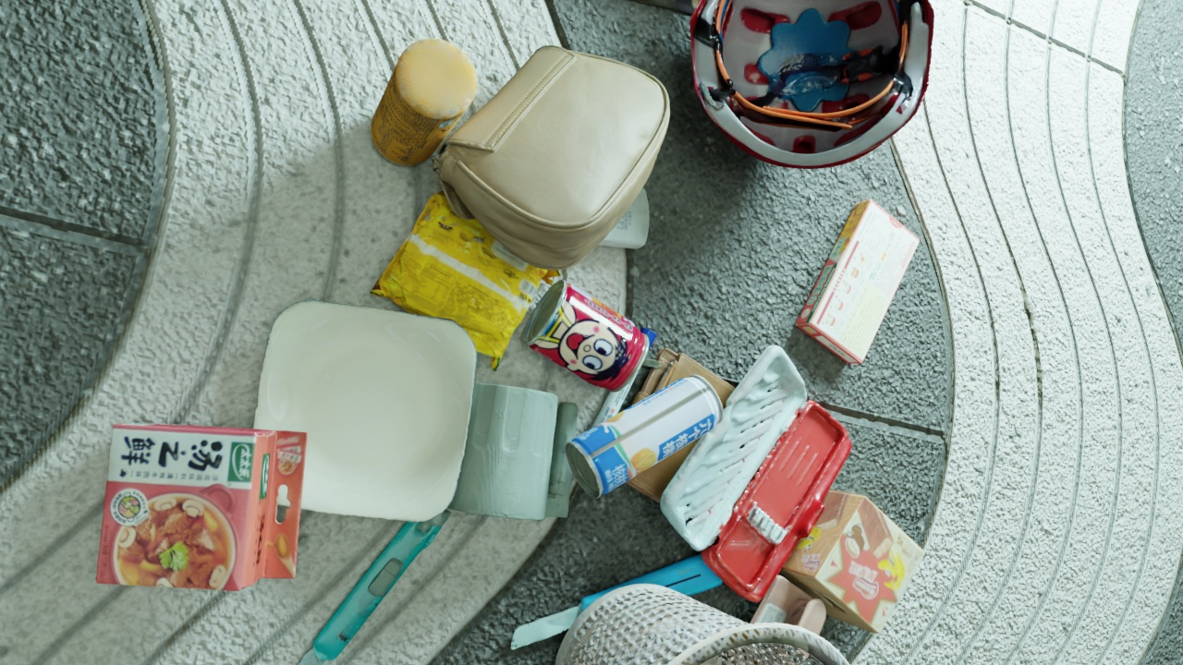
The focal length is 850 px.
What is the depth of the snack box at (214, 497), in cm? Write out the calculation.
Opposite edges: (104, 507), (301, 507)
Physical size ~ 14.3 cm
Size in the image = 301 - 104 = 197 px
Depth = focal length * physical size / size in the image = 850 * 14.3 / 197 = 61.7 cm
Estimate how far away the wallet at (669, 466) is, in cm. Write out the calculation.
Opposite edges: (701, 364), (629, 486)
Physical size ~ 13.1 cm
Size in the image = sqrt((701 - 629)**2 + (486 - 364)**2) = 142 px
Depth = focal length * physical size / size in the image = 850 * 13.1 / 142 = 78.4 cm
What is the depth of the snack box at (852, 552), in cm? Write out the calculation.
Opposite edges: (889, 517), (828, 615)
Physical size ~ 11.1 cm
Size in the image = sqrt((889 - 828)**2 + (615 - 517)**2) = 115 px
Depth = focal length * physical size / size in the image = 850 * 11.1 / 115 = 82.0 cm
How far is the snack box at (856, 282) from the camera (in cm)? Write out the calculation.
Opposite edges: (890, 214), (826, 348)
Physical size ~ 15.4 cm
Size in the image = sqrt((890 - 826)**2 + (348 - 214)**2) = 148 px
Depth = focal length * physical size / size in the image = 850 * 15.4 / 148 = 88.4 cm
